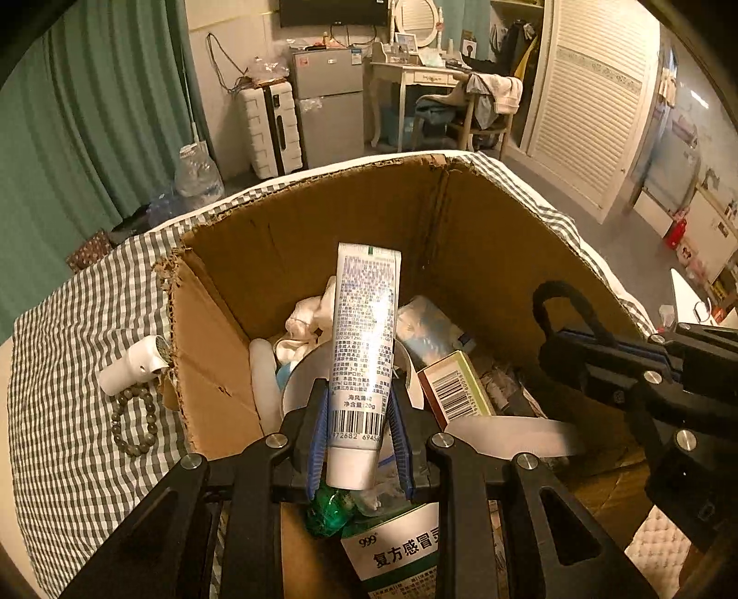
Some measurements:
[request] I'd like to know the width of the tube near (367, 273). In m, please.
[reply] Around 0.024 metres, I'd say.
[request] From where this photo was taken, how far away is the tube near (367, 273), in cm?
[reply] The camera is 13.1 centimetres from the tube near (367, 273).
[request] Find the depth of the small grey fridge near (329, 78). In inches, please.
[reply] 44.9 inches, roughly.
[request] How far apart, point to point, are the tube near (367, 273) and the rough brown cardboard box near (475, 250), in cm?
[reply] About 14.0 centimetres apart.
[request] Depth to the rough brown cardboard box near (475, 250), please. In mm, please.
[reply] Approximately 226 millimetres.
